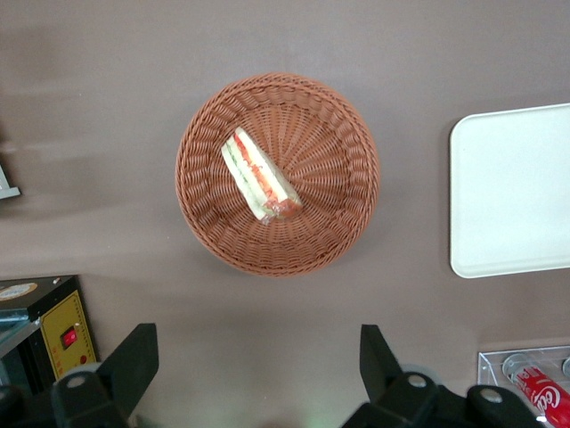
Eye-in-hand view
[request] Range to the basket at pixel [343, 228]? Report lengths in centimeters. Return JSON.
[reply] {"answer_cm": 52.6}
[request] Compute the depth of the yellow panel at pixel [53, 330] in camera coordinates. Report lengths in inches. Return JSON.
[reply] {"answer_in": 21.0}
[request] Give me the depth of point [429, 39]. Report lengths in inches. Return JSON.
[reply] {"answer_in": 19.5}
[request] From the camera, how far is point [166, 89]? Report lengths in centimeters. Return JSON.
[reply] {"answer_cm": 51.8}
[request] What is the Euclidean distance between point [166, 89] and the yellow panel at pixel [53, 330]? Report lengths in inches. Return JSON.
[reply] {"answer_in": 16.1}
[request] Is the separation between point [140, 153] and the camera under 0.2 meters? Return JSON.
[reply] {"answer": false}
